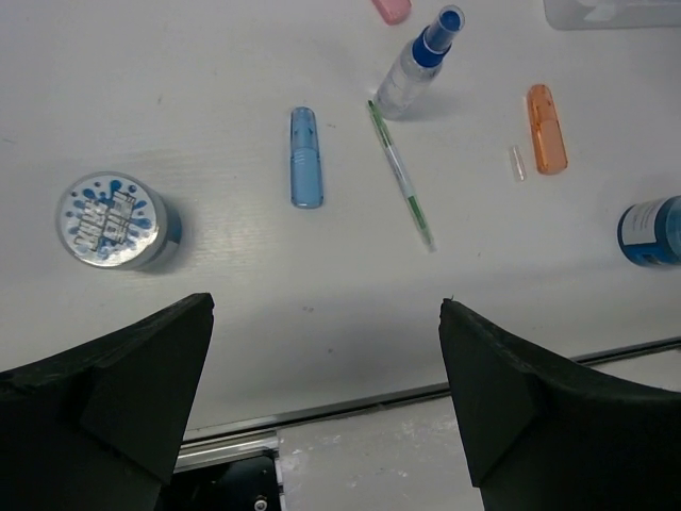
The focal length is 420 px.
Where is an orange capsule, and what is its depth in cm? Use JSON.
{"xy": [545, 128], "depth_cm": 38.9}
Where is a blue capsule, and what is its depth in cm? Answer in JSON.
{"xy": [305, 157], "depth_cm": 34.6}
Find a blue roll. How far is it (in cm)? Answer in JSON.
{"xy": [110, 220], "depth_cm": 26.6}
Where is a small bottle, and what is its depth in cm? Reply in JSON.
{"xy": [417, 66], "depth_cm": 28.7}
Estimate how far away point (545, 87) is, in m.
0.392
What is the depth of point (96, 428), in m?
0.081
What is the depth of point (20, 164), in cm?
32.0
